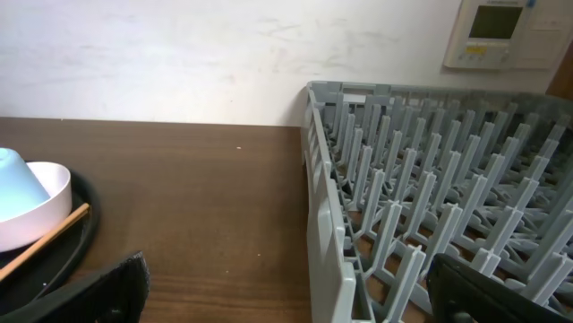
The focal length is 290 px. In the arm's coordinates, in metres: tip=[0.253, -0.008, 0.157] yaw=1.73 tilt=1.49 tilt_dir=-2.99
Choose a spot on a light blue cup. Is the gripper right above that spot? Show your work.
Light blue cup: pixel (24, 194)
Spot straight below the gripper: below the image
Error right in the image ≈ -0.272 m
Error up in the image ≈ 0.181 m
Image right, in the arm's axes = (cos(yaw), sin(yaw)) = (cos(1.73), sin(1.73)) = (-0.159, 0.987)
Image up, in the arm's axes = (-sin(yaw), cos(yaw)) = (-0.987, -0.159)
Move = error right × image right + error up × image up = -0.272 × (-0.159, 0.987) + 0.181 × (-0.987, -0.159) = (-0.135, -0.297) m
New position = tip + move = (0.253, -0.008) + (-0.135, -0.297) = (0.118, -0.305) m
Distance to move = √((-0.135)² + (-0.297)²) = 0.326 m
Lined up (within 0.02 m)? 0.326 ≥ 0.02, so no
